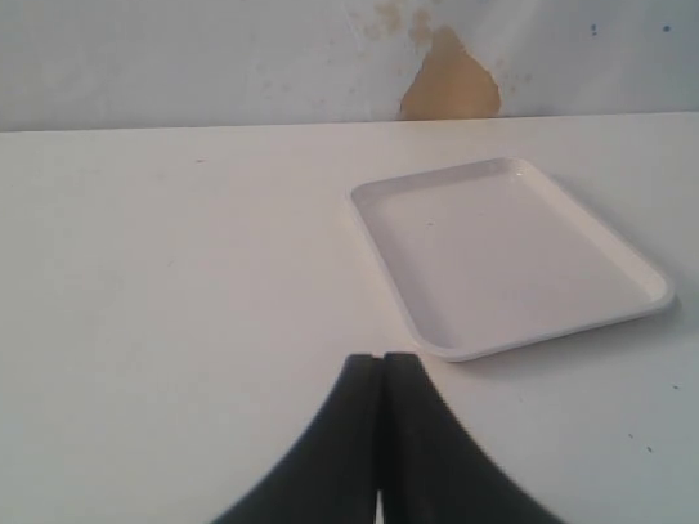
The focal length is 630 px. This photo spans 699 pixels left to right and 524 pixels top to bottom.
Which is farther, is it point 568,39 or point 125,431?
point 568,39

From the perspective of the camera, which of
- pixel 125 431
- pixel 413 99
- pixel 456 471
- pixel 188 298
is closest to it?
pixel 456 471

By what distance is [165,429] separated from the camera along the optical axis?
1.217 feet

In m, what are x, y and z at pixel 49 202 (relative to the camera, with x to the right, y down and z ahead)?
(-0.285, -0.057, 0.616)

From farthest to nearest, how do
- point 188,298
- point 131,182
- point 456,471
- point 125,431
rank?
point 131,182 > point 188,298 > point 125,431 > point 456,471

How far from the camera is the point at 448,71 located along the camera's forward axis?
0.708m

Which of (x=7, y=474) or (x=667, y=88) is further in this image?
(x=667, y=88)

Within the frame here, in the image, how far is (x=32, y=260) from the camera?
0.531m

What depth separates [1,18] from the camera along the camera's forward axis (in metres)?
0.678

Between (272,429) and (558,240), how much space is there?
0.896 feet

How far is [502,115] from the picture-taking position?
2.402 ft

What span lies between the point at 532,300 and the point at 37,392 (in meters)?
0.323

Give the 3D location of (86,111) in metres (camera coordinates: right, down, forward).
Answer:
(-0.302, -0.174, 0.736)

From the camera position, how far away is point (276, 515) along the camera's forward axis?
0.069m

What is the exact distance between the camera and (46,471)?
0.353m

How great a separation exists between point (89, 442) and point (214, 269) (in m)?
0.168

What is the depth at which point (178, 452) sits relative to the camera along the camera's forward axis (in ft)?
1.171

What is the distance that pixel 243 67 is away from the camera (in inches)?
27.70

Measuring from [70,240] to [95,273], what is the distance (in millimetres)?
68

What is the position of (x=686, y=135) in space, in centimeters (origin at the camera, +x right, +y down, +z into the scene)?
(35.3, -13.2, 65.0)

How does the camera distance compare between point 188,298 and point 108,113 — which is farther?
point 108,113

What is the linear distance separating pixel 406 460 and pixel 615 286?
0.405 metres

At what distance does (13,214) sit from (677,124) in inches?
26.72
